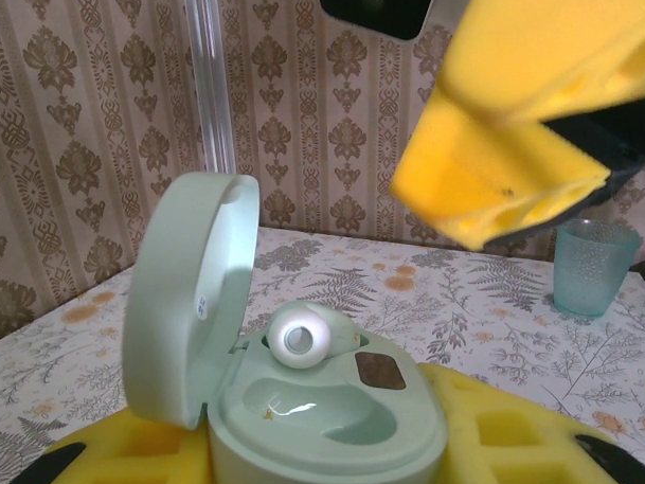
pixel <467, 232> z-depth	3.9 in
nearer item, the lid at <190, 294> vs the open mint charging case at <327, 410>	the lid
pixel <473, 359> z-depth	16.2 in
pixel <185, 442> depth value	2.4 in
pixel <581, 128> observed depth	4.7 in
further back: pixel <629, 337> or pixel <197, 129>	pixel <197, 129>
